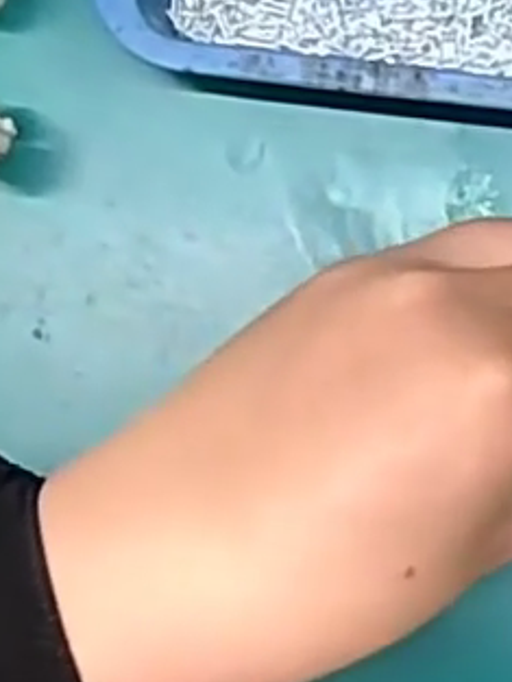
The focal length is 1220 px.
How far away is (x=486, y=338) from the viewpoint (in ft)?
0.735

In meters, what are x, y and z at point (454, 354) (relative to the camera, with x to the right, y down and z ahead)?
(0.037, 0.002, 0.223)

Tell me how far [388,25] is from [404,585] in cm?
14.1

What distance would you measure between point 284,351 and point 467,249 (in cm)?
4.7

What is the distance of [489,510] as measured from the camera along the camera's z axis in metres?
0.232

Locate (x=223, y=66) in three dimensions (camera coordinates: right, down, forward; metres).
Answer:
(-0.008, -0.065, 0.289)

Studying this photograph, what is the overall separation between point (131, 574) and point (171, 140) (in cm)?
12.3

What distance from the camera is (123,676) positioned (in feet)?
0.764

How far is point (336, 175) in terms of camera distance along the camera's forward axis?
309mm

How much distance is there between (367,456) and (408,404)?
0.041 ft

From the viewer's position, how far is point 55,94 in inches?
12.97

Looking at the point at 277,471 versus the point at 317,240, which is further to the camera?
the point at 317,240

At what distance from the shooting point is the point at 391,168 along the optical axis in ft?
1.006

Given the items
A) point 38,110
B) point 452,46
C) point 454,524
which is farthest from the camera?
point 38,110

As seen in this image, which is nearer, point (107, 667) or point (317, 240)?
point (107, 667)

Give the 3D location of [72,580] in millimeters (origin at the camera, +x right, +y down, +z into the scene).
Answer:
(-35, 46, 238)

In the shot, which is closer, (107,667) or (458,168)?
(107,667)

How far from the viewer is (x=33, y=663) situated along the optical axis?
0.747 ft

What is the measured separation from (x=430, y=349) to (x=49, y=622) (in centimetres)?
8.7

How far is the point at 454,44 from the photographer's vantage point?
0.297 meters

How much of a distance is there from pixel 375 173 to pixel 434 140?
17mm

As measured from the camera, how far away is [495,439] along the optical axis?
0.222m

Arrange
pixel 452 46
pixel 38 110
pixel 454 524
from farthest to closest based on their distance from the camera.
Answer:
1. pixel 38 110
2. pixel 452 46
3. pixel 454 524
